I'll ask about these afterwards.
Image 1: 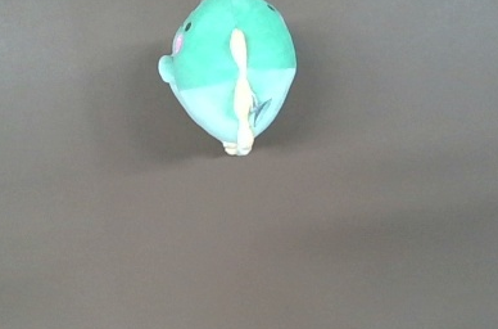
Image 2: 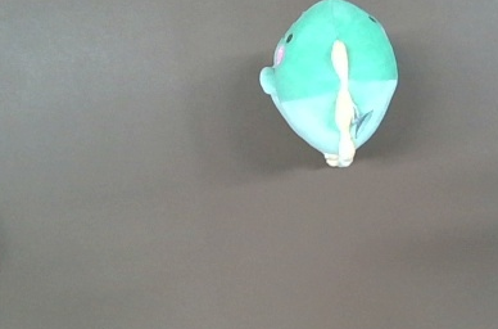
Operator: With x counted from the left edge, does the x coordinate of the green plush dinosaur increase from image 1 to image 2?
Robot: Yes
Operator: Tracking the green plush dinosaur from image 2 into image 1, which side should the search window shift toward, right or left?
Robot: Left
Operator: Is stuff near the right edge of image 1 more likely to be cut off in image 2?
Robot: Yes
